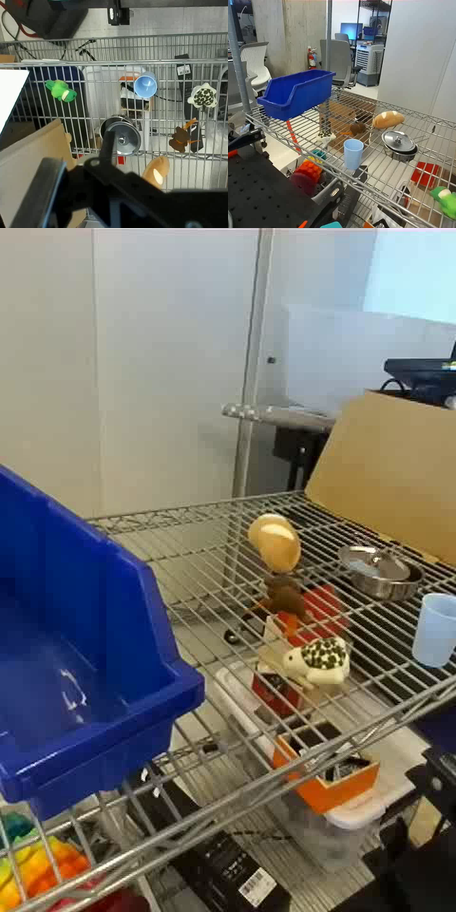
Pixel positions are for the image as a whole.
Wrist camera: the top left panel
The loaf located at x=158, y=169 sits 57.8 cm from the camera.
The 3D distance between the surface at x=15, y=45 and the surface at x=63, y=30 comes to 36.0 cm.
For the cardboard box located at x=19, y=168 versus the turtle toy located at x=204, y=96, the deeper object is the cardboard box.
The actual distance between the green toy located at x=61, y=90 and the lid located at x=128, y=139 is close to 20.5 cm.
